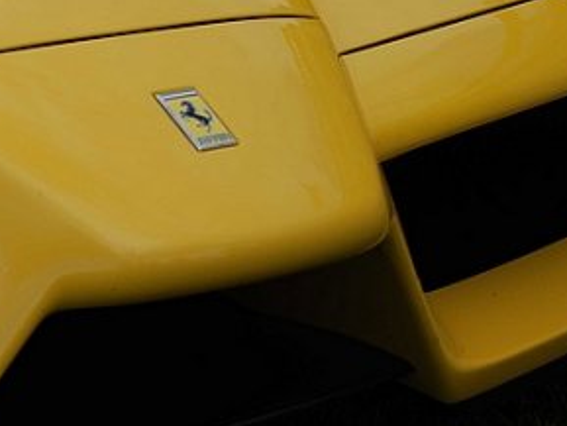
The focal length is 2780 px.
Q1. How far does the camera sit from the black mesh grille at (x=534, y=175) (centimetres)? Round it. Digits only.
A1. 271

